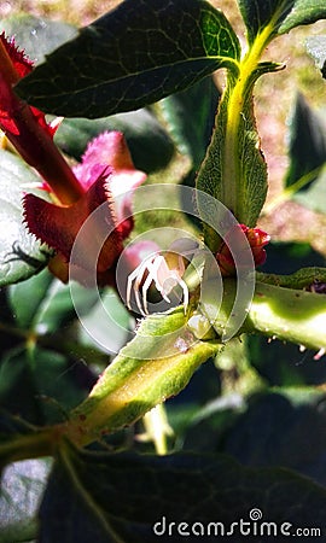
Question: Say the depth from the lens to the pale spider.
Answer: approx. 14.6 centimeters

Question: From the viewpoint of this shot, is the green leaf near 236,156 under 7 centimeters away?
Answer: no

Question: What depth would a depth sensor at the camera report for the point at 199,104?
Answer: approx. 19.8 centimeters

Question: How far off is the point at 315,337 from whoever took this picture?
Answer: approx. 13.6 centimeters

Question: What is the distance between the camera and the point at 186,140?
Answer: approx. 20.0 centimeters

